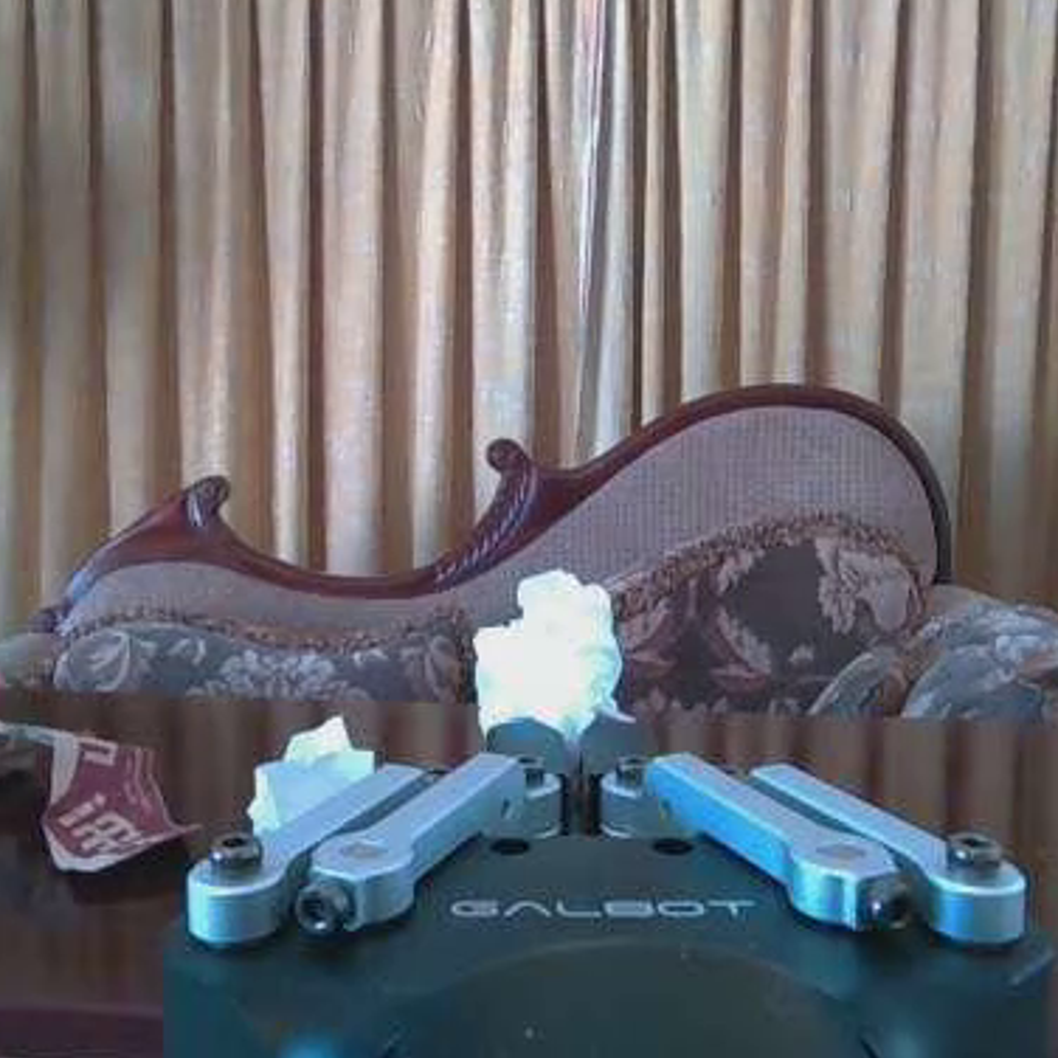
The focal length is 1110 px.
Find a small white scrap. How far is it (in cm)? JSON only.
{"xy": [319, 763], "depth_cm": 63.3}
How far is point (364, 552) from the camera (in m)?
2.621
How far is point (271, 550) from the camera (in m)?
2.650
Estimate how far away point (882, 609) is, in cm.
174.1
